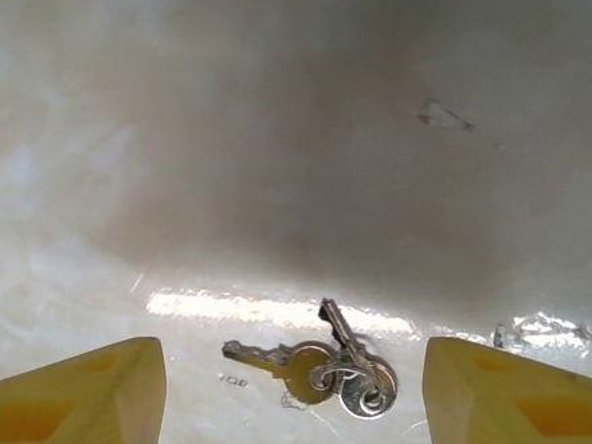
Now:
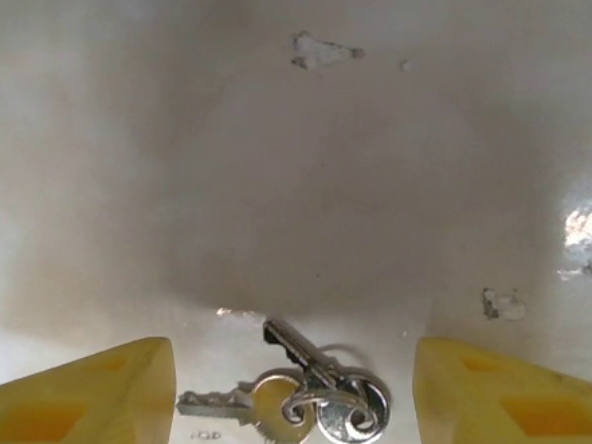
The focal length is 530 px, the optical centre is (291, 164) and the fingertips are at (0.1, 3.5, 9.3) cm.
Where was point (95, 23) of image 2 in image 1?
[280, 39]
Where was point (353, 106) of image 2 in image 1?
[452, 163]
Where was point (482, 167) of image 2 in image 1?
[528, 234]
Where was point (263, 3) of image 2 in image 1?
[414, 69]
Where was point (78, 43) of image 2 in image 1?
[259, 48]
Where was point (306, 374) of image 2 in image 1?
[342, 351]
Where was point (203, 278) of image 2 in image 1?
[285, 253]
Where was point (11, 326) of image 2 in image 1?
[103, 243]
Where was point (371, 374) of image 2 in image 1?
[387, 365]
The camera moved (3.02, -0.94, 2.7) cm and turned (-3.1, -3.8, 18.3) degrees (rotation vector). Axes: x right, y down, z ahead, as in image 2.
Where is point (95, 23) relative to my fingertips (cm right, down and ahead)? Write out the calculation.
Match in image 1: (280, 39)
Lens distortion: small
Without the rotation = (280, 39) rotated by (3.1, 3.8, -18.3) degrees = (271, 13)
Disparity in x = 271 - 95 = 176 px
Pixels from centre = 271 - 291 = -20 px
Depth = (focal length · move right - pixels from centre · move ahead) / disparity = (530 · 3.02 - (-20) · 2.7) / 176 = (1600.6 - (-54)) / 176 = 1654.6 / 176 = 9.4 cm
Right of the camera = (x - centre x) · depth / focal length = (95 - 291) · 9.4 / 530 = -3.5 cm
Down from the camera = (y - centre y) · depth / focal length = (23 - 164) · 9.4 / 530 = -2.5 cm
Offset = (right, down, depth) - fingertips = (-3.5, -2.5, 9.4) - (0.1, 3.5, 9.3) = (-3.6, -6.0, 0.1) cm
Between the fingers? no
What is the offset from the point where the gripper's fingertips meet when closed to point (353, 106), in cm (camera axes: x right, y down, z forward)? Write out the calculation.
Match in image 1: (452, 163)
Lens distortion: small
Without the rotation = (452, 163) rotated by (3.1, 3.8, -18.3) degrees = (478, 77)
Disparity in x = 478 - 353 = 125 px
Pixels from centre = 478 - 291 = 187 px
Depth = (focal length · move right - pixels from centre · move ahead) / disparity = (530 · 3.02 - 187 · 2.7) / 125 = (1600.6 - 504.9) / 125 = 1095.7 / 125 = 8.8 cm
Right of the camera = (x - centre x) · depth / focal length = (353 - 291) · 8.8 / 530 = 1.0 cm
Down from the camera = (y - centre y) · depth / focal length = (106 - 164) · 8.8 / 530 = -1.0 cm
Offset = (right, down, depth) - fingertips = (1.0, -1.0, 8.8) - (0.1, 3.5, 9.3) = (0.9, -4.5, -0.5) cm
Between the fingers? no
